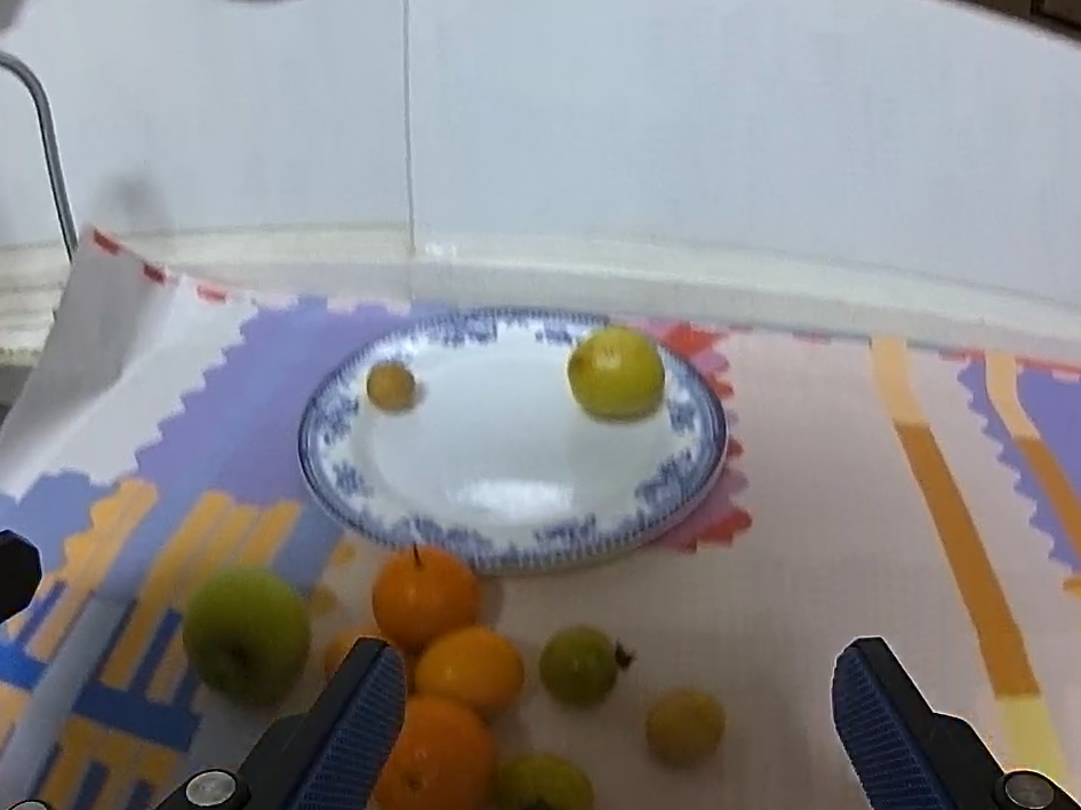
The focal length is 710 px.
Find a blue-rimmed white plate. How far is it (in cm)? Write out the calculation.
Position in the image: (686, 479)
Edges: (298, 440), (726, 440)
Size in the image = 726 − 298 = 428 px
Real size ≈ 21.4 cm
Distance = focal length × real size ÷ size in the image = 710 × 21.4 ÷ 428 = 35.5 cm
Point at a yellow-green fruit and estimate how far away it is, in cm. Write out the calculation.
Position in the image: (614, 375)
Edges: (566, 374), (666, 374)
Size in the image = 666 − 566 = 100 px
Real size ≈ 5.1 cm
Distance = focal length × real size ÷ size in the image = 710 × 5.1 ÷ 100 = 36.2 cm
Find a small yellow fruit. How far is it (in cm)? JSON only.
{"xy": [389, 386], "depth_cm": 35.9}
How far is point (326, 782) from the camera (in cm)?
7.9
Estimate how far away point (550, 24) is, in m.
0.351
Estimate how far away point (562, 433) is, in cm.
36.4
